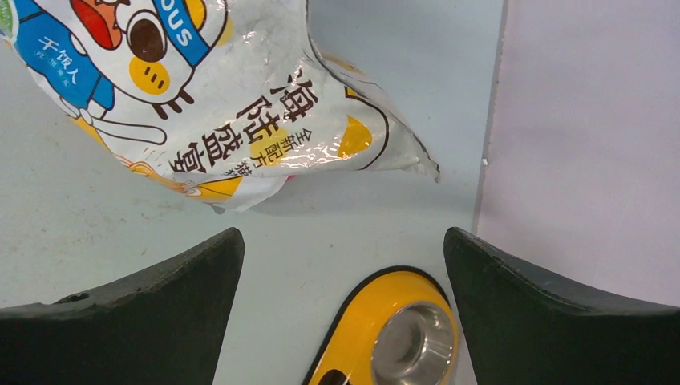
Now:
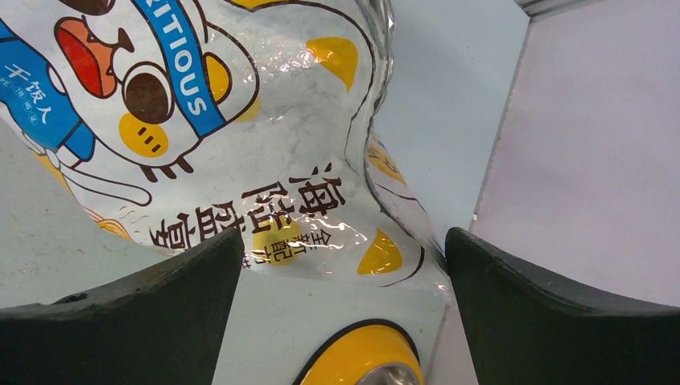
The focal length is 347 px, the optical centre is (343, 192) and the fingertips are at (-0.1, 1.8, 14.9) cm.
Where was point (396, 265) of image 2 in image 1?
[368, 143]
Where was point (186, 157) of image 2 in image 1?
[186, 89]
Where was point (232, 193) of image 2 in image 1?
[228, 115]
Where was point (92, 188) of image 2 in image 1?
[119, 134]
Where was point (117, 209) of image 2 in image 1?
[142, 152]
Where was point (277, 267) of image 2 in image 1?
[272, 167]
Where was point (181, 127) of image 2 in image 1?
[176, 60]
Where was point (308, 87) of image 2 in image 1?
out of view
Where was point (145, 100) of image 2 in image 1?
[145, 43]
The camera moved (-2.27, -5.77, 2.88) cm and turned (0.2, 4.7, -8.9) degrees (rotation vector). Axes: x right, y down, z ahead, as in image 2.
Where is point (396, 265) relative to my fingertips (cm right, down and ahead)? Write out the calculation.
In image 1: (368, 143)
Lens distortion: small
Corrected for the turn = (368, 143) rotated by (-0.2, -4.7, 8.9) degrees = (347, 147)
Parallax in y = 147 - 265 = -118 px
Pixels from centre = 147 - 192 = -45 px
Depth = (focal length * move down - pixels from centre * move ahead) / parallax = (347 * (-5.77) - (-45) * 2.88) / (-118) = (-2002.19 - (-129.6)) / (-118) = -1872.59 / (-118) = 15.9 cm
Right of the camera = (x - centre x) * depth / focal length = (396 - 343) * 15.9 / 347 = 2.4 cm
Down from the camera = (y - centre y) * depth / focal length = (265 - 192) * 15.9 / 347 = 3.3 cm
Offset = (right, down, depth) - fingertips = (2.4, 3.3, 15.9) - (-0.1, 1.8, 14.9) = (2.5, 1.5, 1.0) cm
Between the fingers? maybe
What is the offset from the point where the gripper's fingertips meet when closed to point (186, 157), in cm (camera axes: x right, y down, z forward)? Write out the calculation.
In image 1: (186, 89)
Lens distortion: small
Corrected for the turn = (186, 89) rotated by (-0.2, -4.7, 8.9) degrees = (169, 60)
Parallax in y = 60 - 157 = -97 px
Pixels from centre = 60 - 192 = -132 px
Depth = (focal length * move down - pixels from centre * move ahead) / parallax = (347 * (-5.77) - (-132) * 2.88) / (-97) = (-2002.19 - (-380.16)) / (-97) = -1622.03 / (-97) = 16.7 cm
Right of the camera = (x - centre x) * depth / focal length = (186 - 343) * 16.7 / 347 = -7.6 cm
Down from the camera = (y - centre y) * depth / focal length = (157 - 192) * 16.7 / 347 = -1.7 cm
Offset = (right, down, depth) - fingertips = (-7.6, -1.7, 16.7) - (-0.1, 1.8, 14.9) = (-7.5, -3.5, 1.8) cm
Between the fingers? no
